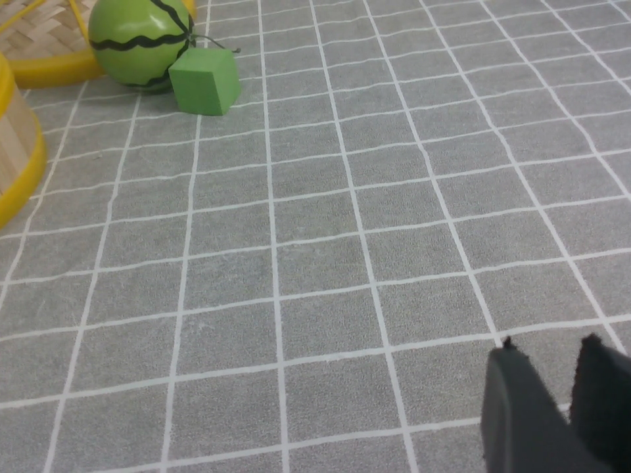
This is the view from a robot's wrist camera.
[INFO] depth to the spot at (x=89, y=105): 46.6 centimetres
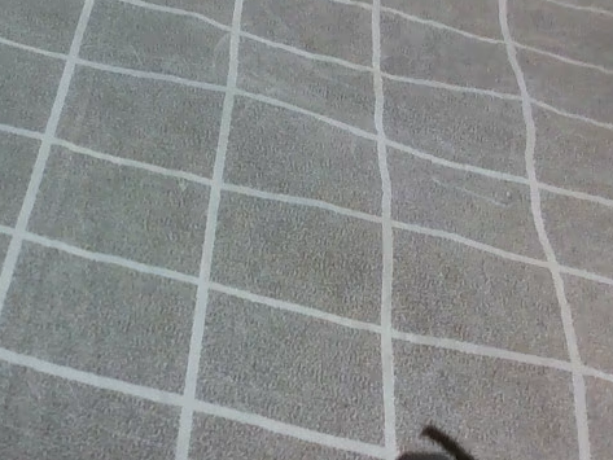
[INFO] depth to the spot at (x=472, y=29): 42.8 centimetres
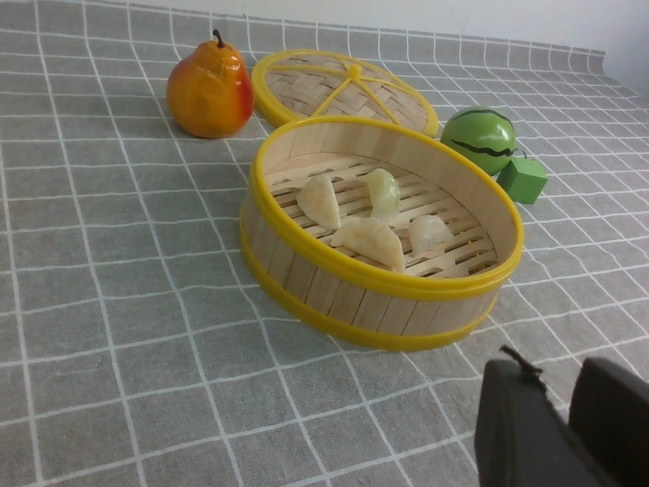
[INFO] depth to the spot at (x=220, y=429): 35.9 centimetres
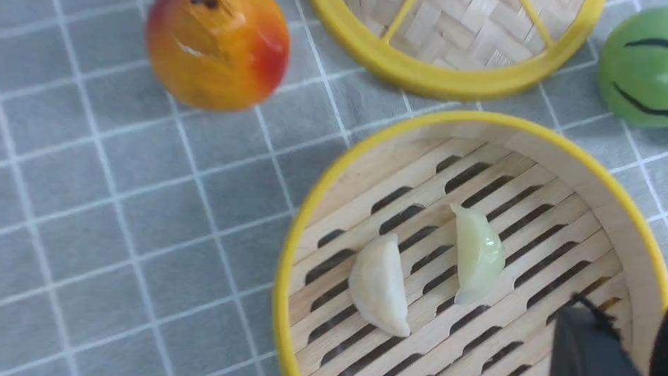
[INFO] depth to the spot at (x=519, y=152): 39.4 centimetres
